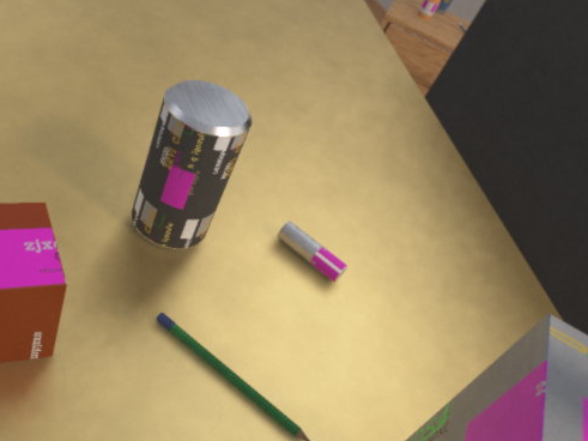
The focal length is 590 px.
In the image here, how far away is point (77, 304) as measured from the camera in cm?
39.6

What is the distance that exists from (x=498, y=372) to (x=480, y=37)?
103.0cm

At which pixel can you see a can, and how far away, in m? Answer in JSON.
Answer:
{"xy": [189, 162], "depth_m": 0.413}

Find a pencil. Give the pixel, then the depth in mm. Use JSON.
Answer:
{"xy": [232, 376], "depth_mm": 398}

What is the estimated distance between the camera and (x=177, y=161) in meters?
0.415

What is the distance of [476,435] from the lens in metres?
0.284

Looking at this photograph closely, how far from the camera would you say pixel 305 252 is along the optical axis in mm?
520

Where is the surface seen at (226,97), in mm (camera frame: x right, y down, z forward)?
(-50, -90, 435)

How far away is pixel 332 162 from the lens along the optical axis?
668 mm

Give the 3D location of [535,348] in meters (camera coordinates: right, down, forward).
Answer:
(0.108, 0.058, 0.284)

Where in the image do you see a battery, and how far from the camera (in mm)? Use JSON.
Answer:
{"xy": [311, 251], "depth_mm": 518}

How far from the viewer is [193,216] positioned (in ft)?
1.473

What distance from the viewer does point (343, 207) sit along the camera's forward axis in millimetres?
612

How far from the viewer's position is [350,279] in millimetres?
534
